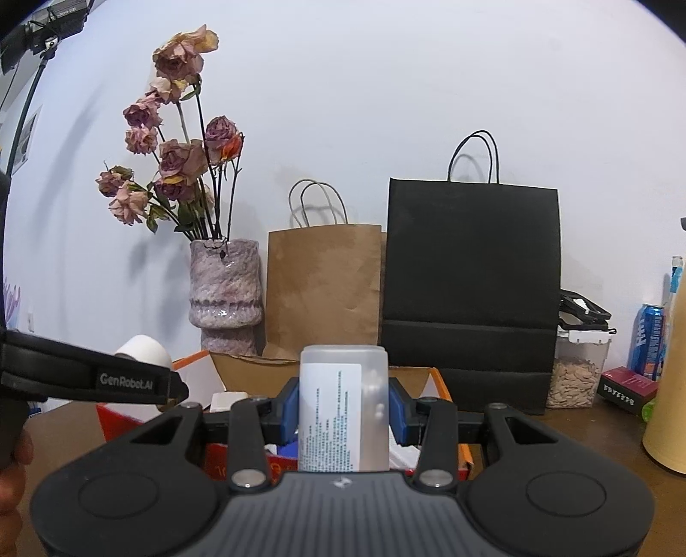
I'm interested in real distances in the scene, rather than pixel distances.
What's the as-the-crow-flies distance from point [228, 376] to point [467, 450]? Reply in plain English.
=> I get 14.3 inches.
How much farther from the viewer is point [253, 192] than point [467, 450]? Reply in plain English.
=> Roughly 15.6 inches farther from the camera.
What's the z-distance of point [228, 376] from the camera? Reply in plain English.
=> About 17.6 inches from the camera.
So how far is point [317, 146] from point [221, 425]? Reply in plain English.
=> They're about 22.3 inches apart.
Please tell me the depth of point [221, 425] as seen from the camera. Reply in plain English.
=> The depth is 3.5 inches.
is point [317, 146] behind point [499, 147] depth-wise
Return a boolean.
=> True
